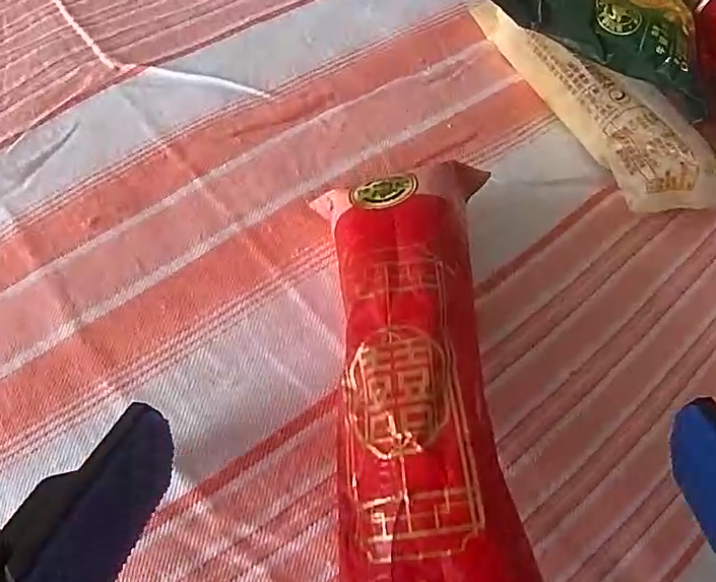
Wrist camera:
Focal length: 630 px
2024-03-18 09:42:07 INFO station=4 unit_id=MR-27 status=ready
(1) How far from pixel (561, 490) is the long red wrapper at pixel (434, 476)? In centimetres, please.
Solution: My estimate is 5.0 centimetres.
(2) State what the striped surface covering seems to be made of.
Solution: It seems to be made of woven fabric.
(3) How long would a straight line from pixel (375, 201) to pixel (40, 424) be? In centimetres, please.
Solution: They're about 8.7 centimetres apart.
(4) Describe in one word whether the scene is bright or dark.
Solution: Bright
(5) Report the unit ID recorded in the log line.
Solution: The unit ID is MR-27.
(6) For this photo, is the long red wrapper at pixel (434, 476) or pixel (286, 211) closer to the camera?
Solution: The long red wrapper at pixel (434, 476) is nearer.
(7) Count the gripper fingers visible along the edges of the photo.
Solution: There are two gripper fingers visible.
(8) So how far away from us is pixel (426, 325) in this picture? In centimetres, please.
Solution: That's 10.6 centimetres.
